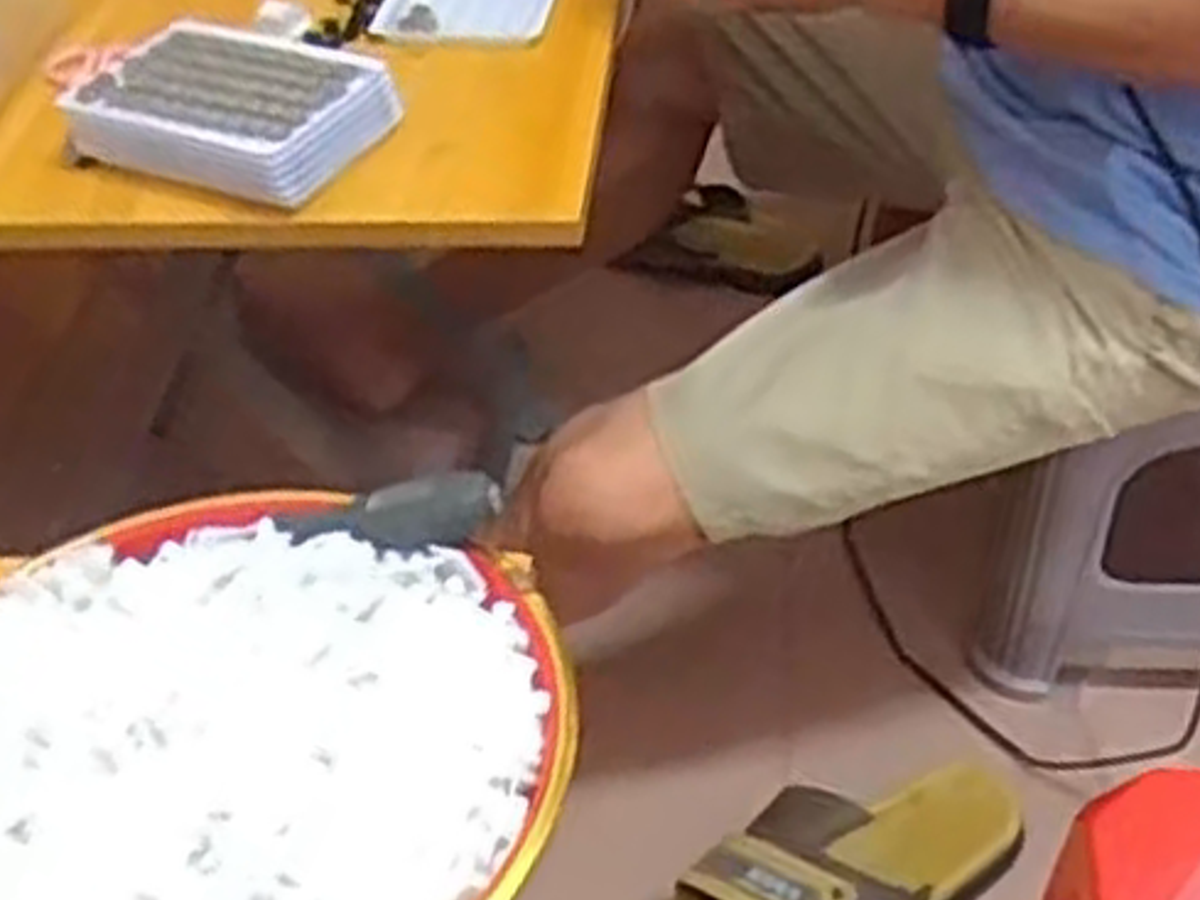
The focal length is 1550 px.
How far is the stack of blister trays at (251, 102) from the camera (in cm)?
77.2
